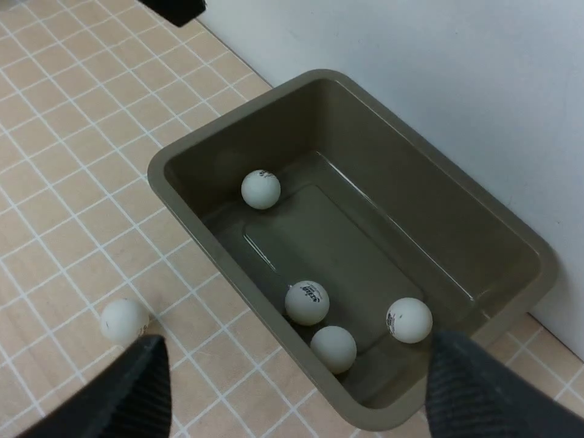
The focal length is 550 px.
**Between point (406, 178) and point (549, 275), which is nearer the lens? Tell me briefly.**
Should be point (549, 275).

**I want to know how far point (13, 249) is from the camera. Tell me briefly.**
Estimated at 52.5 centimeters.

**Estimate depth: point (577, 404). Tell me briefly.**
Close to 48.2 centimeters.

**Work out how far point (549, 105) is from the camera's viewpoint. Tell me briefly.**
Looks like 40.1 centimeters.

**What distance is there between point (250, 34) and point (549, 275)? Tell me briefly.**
About 42.7 centimeters apart.

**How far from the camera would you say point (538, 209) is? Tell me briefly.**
Estimated at 46.0 centimeters.

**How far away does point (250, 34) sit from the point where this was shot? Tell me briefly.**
66.3 centimeters, roughly.

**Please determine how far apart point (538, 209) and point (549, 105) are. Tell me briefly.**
roughly 9.6 centimeters

